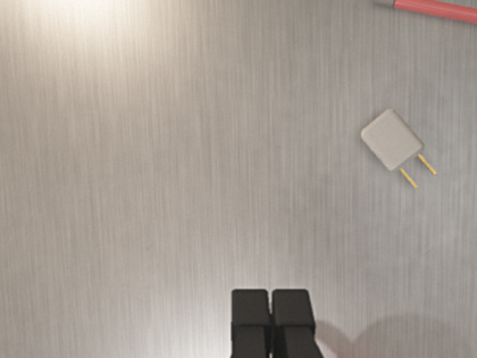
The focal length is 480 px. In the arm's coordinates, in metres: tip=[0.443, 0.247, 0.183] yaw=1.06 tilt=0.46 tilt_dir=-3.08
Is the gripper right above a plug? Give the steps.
Plug: at (394, 142)
Spot straight below the gripper: (322, 225)
Error right in the image ≈ 0.041 m
Error up in the image ≈ 0.053 m
Image right, in the arm's axes = (cos(yaw), sin(yaw)) = (cos(1.06), sin(1.06)) = (0.489, 0.872)
Image up, in the arm's axes = (-sin(yaw), cos(yaw)) = (-0.872, 0.489)
Move = error right × image right + error up × image up = 0.041 × (0.489, 0.872) + 0.053 × (-0.872, 0.489) = (-0.026, 0.062) m
Target = tip + move = (0.443, 0.247) + (-0.026, 0.062) = (0.417, 0.309) m
Distance to move = √((-0.026)² + 0.062²) = 0.067 m
Lined up (within 0.02 m)? 0.067 ≥ 0.02, so no
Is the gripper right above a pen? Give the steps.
Pen: at (453, 11)
Spot straight below the gripper: (322, 225)
Error right in the image ≈ 0.072 m
Error up in the image ≈ 0.127 m
Image right, in the arm's axes = (cos(yaw), sin(yaw)) = (cos(1.06), sin(1.06)) = (0.489, 0.872)
Image up, in the arm's axes = (-sin(yaw), cos(yaw)) = (-0.872, 0.489)
Move = error right × image right + error up × image up = 0.072 × (0.489, 0.872) + 0.127 × (-0.872, 0.489) = (-0.076, 0.125) m
Target = tip + move = (0.443, 0.247) + (-0.076, 0.125) = (0.367, 0.372) m
Distance to move = √((-0.076)² + 0.125²) = 0.146 m
Lined up (within 0.02 m)? 0.146 ≥ 0.02, so no
